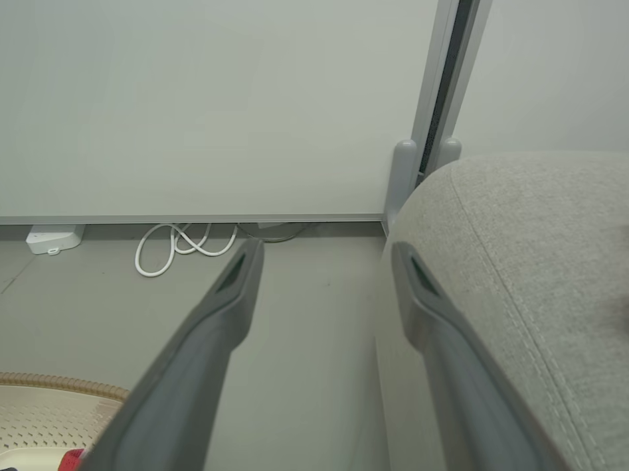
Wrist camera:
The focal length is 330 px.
Checking: how far is the wall panel at (173, 97) from my camera right now?
a: 0.316 m b: 0.200 m c: 0.500 m
c
Check which of point (325, 341) and point (248, 446) is farther from the camera.
a: point (248, 446) b: point (325, 341)
b
Point (486, 87) further away than point (325, 273)?
a: No b: Yes
a
How long would a straight line from point (602, 48) to the wall panel at (173, 97) be?
a: 0.665 m b: 1.355 m
a
Distance of point (602, 48) from camera < 0.34 m?
a: Yes b: No
b
At what distance from the camera does point (35, 417) appear?
a: 0.353 m b: 0.633 m c: 0.197 m
a
Range to point (514, 111)?
a: 0.268 m b: 0.527 m
b
